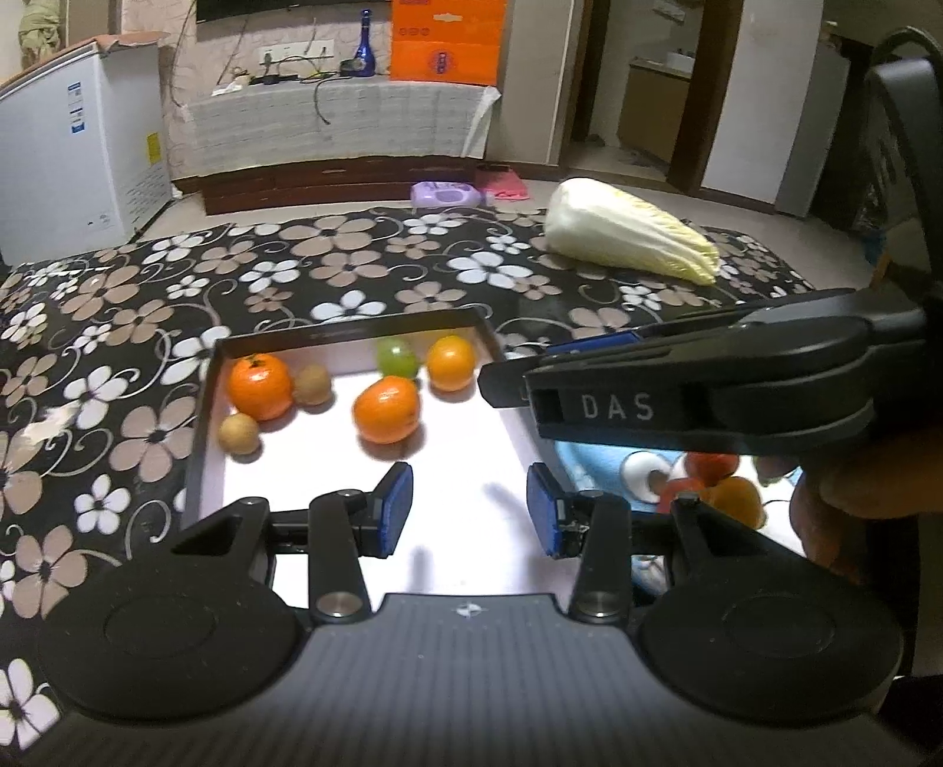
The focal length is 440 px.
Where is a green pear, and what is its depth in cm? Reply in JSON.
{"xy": [396, 357], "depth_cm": 27.1}
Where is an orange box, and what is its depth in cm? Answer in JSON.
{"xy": [447, 39], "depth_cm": 129.4}
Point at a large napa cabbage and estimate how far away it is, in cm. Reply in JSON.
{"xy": [627, 238], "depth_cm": 40.9}
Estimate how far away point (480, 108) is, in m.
1.490
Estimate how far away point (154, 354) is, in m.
0.288
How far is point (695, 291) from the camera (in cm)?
43.9
